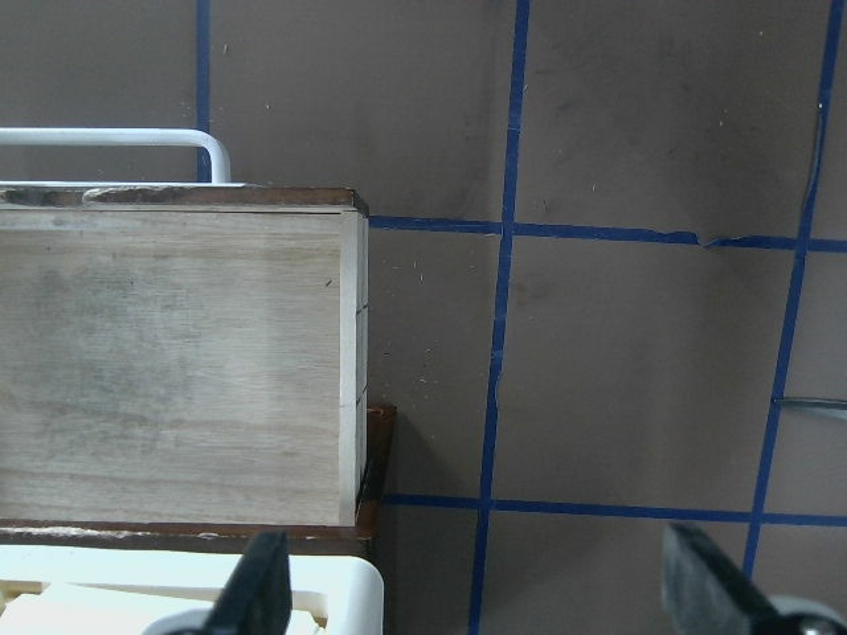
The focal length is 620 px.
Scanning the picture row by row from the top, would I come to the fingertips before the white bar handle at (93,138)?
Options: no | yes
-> no
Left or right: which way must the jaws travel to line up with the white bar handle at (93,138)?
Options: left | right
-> left
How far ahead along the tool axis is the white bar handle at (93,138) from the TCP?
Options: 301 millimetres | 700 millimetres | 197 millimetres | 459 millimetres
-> 197 millimetres
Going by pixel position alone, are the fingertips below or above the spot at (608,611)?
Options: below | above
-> above
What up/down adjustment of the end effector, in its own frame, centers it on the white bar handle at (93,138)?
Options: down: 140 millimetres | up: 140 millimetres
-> up: 140 millimetres
